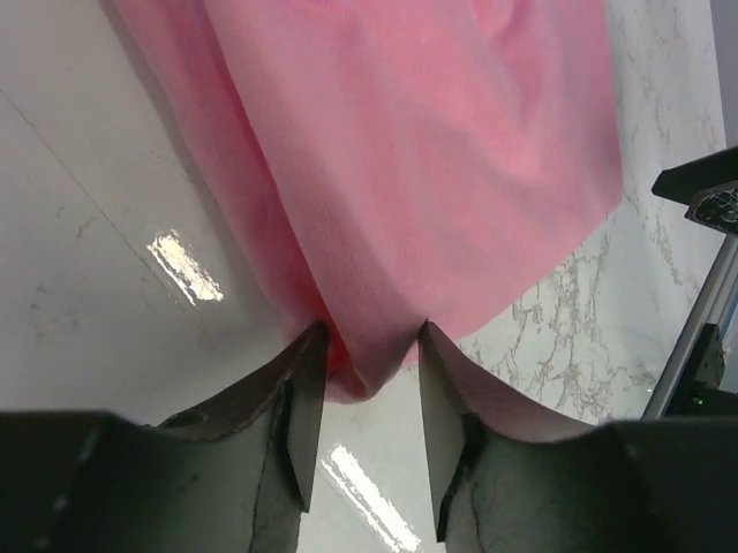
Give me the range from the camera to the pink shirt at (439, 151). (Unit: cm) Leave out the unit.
16.9
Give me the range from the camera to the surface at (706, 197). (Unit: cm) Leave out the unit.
18.9
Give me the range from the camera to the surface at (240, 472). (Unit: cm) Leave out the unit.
5.7
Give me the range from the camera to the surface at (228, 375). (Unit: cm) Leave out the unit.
14.1
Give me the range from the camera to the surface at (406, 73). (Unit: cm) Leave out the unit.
15.8
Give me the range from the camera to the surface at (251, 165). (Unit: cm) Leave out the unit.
13.3
